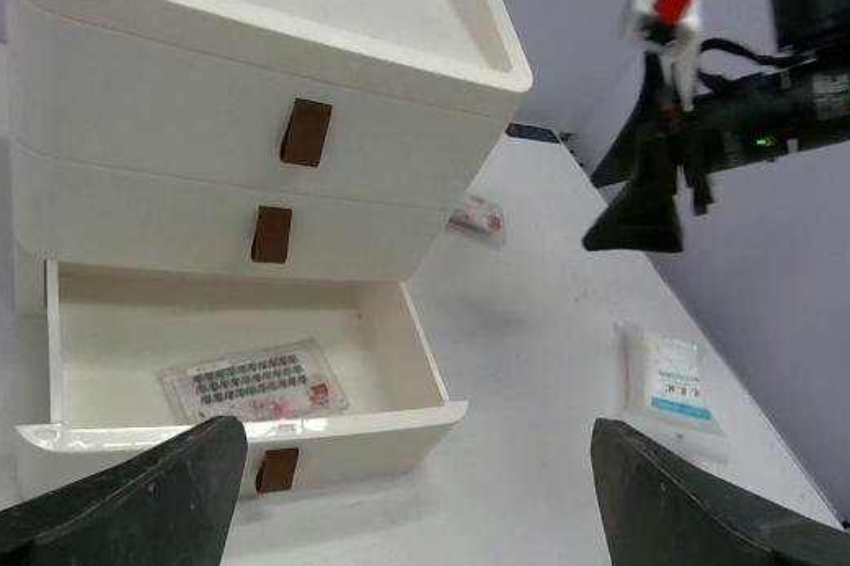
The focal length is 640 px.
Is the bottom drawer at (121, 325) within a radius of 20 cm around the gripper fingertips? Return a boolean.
false

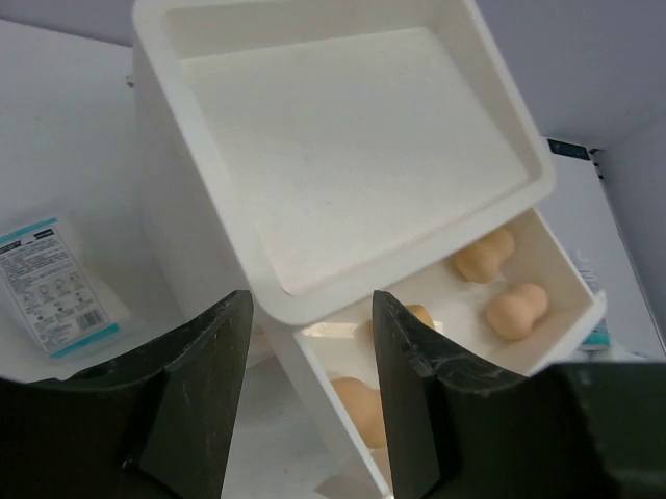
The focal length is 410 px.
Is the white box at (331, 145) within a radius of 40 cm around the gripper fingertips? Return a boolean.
true

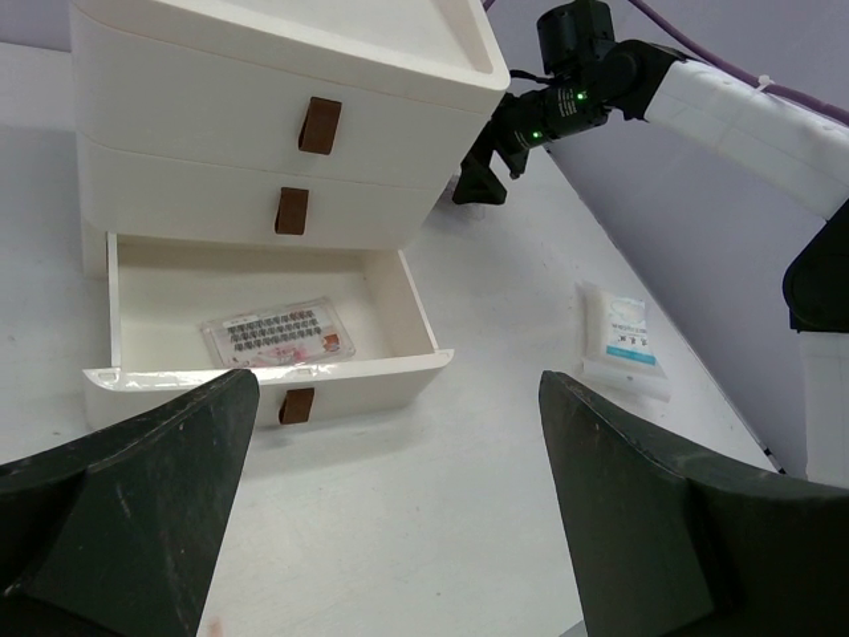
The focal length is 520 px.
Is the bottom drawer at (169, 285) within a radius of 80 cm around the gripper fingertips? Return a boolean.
true

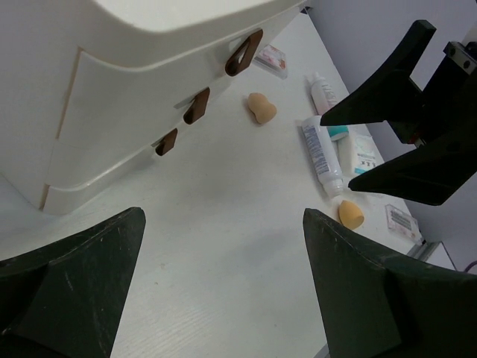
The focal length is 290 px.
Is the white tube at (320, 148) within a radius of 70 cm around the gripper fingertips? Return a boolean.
true

